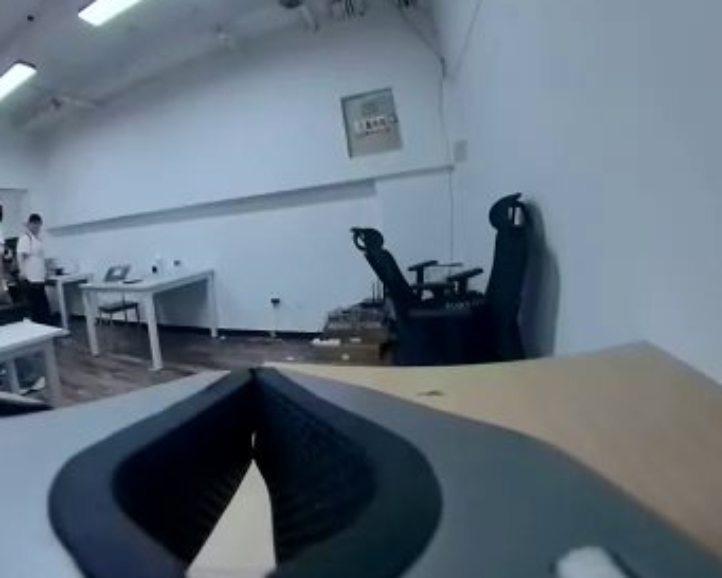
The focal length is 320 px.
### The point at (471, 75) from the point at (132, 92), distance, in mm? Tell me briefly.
The distance of the point at (471, 75) from the point at (132, 92) is about 3421 mm.

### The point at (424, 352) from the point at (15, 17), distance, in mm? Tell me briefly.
The distance of the point at (424, 352) from the point at (15, 17) is about 4034 mm.

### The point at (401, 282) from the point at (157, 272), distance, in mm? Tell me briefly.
The distance of the point at (401, 282) from the point at (157, 272) is about 2640 mm.

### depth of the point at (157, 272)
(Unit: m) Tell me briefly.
The point at (157, 272) is at a depth of 3.023 m.

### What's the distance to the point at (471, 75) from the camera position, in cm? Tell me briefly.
The point at (471, 75) lies at roughly 171.8 cm from the camera.

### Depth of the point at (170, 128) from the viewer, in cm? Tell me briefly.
From the viewpoint of this photo, the point at (170, 128) is 255.8 cm away.

